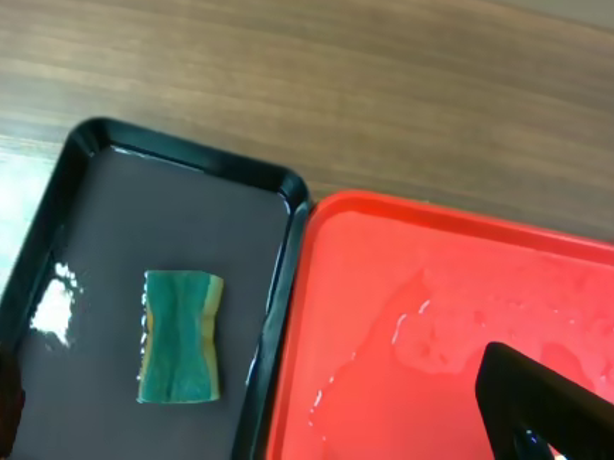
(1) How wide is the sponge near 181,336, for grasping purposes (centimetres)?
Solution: 4.9 centimetres
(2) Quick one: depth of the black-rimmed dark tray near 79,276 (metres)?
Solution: 0.351 metres
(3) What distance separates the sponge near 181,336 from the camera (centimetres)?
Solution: 31.9 centimetres
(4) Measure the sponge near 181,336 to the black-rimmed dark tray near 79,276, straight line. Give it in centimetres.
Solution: 9.6 centimetres
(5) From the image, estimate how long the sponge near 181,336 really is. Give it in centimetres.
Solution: 8.9 centimetres
